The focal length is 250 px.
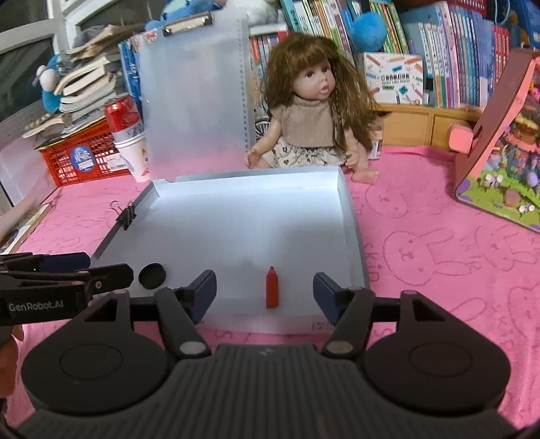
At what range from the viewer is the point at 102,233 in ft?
1.123

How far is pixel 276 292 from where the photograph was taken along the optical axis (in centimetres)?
21.8

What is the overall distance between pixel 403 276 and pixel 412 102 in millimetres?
340

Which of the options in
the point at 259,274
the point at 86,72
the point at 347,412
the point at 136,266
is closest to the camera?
the point at 347,412

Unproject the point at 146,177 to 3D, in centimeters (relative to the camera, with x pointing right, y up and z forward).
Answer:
(-24.5, 7.6, 46.7)

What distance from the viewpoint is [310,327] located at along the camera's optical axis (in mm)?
177

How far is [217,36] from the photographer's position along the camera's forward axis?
1.147ft

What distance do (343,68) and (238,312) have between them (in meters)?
0.351

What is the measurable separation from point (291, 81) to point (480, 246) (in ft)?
1.085

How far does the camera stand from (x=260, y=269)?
249 mm

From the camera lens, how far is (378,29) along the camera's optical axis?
30.9 centimetres

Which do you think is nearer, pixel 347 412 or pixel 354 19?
pixel 347 412

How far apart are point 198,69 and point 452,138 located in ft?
1.397

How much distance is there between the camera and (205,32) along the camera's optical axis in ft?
1.139

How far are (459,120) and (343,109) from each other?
0.260 m

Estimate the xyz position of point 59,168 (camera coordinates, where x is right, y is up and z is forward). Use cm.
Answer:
(-61.4, 13.8, 54.4)

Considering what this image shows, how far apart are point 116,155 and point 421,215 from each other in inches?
23.66

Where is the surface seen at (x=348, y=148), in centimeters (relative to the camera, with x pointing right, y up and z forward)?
(11.8, 9.7, 34.2)

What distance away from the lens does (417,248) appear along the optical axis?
0.241m

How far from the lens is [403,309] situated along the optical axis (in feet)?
0.235

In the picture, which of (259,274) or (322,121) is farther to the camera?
(322,121)

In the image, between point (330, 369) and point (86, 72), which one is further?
point (86, 72)

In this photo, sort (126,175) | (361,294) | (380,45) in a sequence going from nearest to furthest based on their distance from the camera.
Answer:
(361,294), (380,45), (126,175)
